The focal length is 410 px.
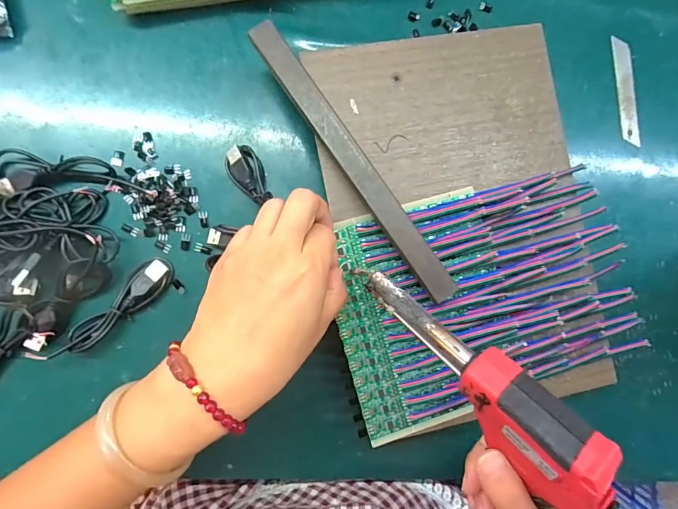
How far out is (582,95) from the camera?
352 millimetres

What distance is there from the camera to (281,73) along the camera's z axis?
29.7 centimetres

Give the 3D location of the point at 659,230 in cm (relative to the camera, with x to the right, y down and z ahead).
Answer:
(29.7, -2.2, 35.2)

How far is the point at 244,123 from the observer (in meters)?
0.34

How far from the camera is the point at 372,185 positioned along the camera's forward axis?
29.2 cm

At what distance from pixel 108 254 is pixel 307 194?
0.552 ft

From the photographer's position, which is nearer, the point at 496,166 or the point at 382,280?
the point at 382,280

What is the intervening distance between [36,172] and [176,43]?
0.470 feet

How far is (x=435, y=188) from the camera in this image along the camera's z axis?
313 millimetres

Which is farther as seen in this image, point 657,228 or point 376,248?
point 657,228

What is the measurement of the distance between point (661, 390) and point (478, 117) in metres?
0.30

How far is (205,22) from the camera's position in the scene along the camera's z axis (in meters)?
0.34

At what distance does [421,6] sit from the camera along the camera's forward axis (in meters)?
0.35

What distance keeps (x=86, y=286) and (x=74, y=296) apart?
0.034 ft

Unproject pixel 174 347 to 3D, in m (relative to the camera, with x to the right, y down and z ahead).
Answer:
(-0.091, 0.052, 0.238)

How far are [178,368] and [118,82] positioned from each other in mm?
243

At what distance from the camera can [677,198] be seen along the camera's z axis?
13.92 inches

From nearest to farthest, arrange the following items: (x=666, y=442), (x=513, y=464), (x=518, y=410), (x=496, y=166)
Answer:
1. (x=518, y=410)
2. (x=513, y=464)
3. (x=496, y=166)
4. (x=666, y=442)

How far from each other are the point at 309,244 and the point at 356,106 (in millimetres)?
127

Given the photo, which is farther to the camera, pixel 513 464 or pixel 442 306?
pixel 442 306

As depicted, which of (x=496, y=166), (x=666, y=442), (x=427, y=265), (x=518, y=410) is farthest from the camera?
(x=666, y=442)

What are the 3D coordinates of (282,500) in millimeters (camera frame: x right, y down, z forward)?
(-48, 216, 364)

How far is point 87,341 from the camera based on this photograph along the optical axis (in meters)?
0.31
